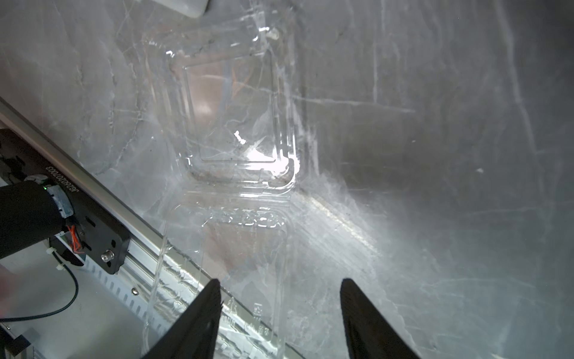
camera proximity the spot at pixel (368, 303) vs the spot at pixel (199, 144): the spot at pixel (368, 303)
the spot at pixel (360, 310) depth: 2.9 in
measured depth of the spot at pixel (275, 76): 5.0 in
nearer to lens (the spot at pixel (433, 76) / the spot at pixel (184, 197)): the spot at pixel (433, 76)
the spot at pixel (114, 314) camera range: 10.9 in
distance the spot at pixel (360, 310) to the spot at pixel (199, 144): 5.7 in
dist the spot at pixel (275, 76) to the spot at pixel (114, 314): 14.3 in
